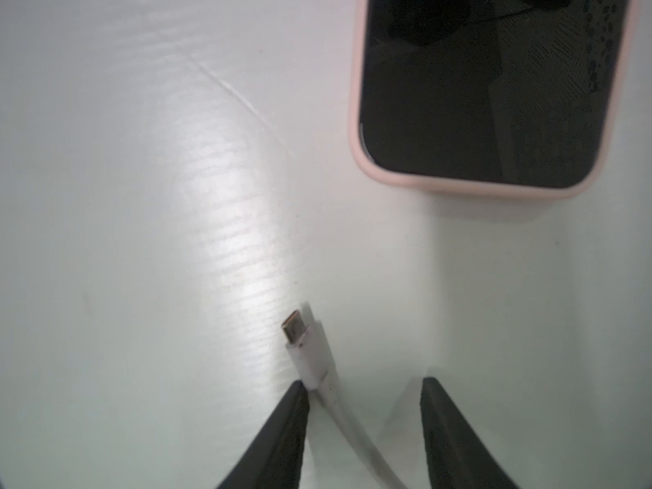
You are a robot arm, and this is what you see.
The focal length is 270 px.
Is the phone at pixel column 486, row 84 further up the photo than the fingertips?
yes
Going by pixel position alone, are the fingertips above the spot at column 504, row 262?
no
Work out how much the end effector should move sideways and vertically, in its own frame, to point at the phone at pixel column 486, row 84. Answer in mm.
right 36 mm, up 90 mm
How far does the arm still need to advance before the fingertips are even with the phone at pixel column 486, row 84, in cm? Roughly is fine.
~3 cm
